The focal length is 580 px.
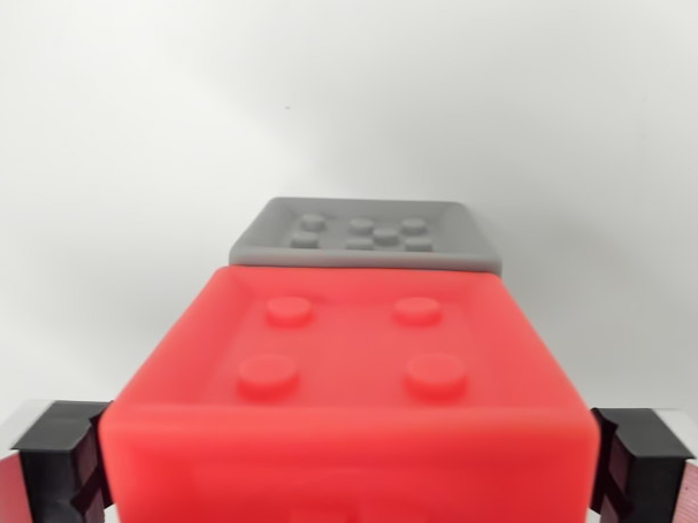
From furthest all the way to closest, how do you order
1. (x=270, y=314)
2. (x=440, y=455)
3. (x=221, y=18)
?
(x=221, y=18)
(x=270, y=314)
(x=440, y=455)

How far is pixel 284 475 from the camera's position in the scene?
6.7 centimetres

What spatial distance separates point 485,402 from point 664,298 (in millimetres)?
127

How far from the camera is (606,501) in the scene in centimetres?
9.8

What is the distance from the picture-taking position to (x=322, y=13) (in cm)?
15.5

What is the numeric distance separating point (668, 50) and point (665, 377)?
9.6cm

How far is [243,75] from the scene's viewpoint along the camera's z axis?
0.160m

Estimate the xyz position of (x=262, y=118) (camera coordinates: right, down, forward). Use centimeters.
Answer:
(-2.4, -3.9, 16.3)

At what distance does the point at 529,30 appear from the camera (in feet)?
0.504

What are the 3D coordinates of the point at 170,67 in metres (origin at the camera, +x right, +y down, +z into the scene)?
(-0.048, -0.052, 0.160)

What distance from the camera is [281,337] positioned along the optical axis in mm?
86

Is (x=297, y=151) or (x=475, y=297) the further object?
(x=297, y=151)

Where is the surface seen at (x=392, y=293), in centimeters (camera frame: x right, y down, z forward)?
(0.8, 0.6, 10.0)

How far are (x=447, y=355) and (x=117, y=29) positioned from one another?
0.438ft

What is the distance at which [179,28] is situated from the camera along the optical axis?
0.157 metres

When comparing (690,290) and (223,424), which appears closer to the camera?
(223,424)

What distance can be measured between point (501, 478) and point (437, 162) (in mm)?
110

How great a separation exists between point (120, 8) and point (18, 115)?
0.041 metres

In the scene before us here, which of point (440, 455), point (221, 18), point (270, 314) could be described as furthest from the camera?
point (221, 18)

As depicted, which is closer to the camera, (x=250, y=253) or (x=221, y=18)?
(x=250, y=253)

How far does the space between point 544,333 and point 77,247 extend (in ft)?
0.464

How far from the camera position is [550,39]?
6.06 inches

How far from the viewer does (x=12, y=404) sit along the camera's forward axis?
7.45 inches
